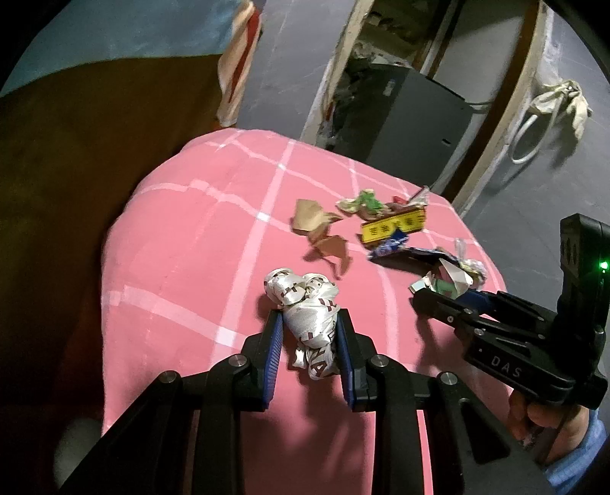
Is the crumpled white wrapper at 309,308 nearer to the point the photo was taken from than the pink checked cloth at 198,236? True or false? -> True
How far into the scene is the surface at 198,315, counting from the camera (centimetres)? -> I'd estimate 11.3 centimetres.
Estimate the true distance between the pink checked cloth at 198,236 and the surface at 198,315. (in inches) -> roughly 2.2 inches
